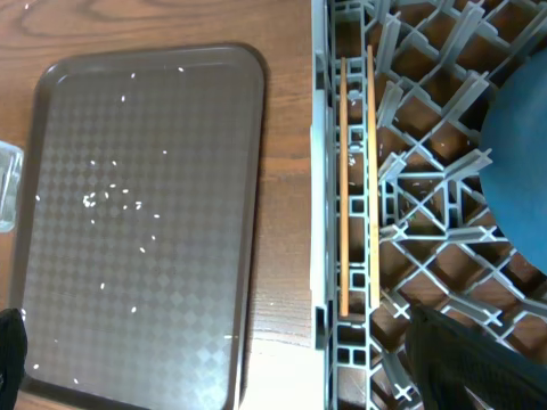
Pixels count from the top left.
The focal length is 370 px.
**Question:** Is the brown tray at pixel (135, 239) positioned less than 0.47 m from the arm's fingertips? (Y/N)
**Answer:** Y

